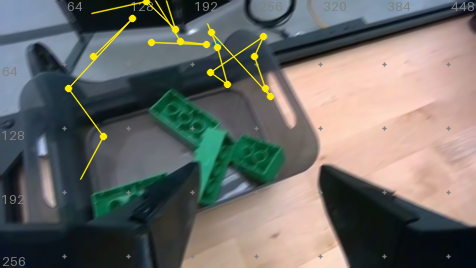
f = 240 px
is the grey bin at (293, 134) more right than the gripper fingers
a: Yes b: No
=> a
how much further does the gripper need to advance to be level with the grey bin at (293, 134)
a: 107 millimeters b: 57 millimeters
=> a
